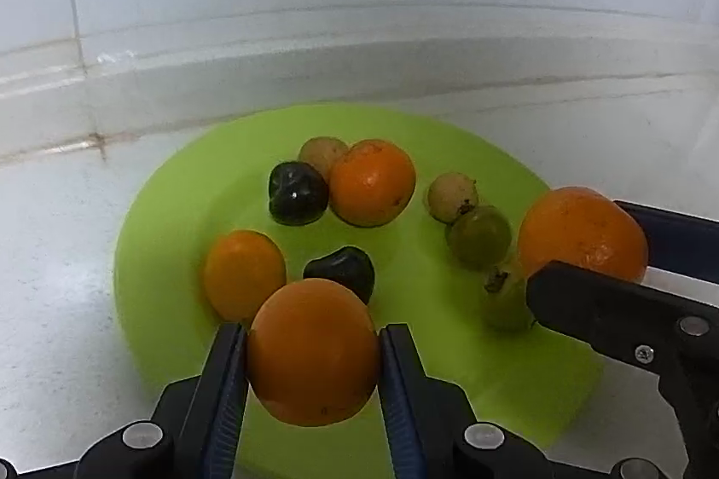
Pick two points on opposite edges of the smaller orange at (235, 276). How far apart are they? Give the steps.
Real span ≈ 3.4 cm
Opposite edges: (210, 304), (270, 239)
Apparent span = sqrt((270 - 210)^2 + (304 - 239)^2) = 88 px
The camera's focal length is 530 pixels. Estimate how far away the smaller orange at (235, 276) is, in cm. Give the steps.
Distance from the camera = focal length * real span / apparent span = 530 * 3.4 / 88 = 20.5 cm
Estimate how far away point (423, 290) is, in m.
0.227
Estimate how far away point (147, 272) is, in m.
0.204
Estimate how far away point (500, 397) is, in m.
0.181
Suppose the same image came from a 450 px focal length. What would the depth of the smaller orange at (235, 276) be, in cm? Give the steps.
Distance from the camera = focal length * real span / apparent span = 450 * 3.4 / 88 = 17.4 cm
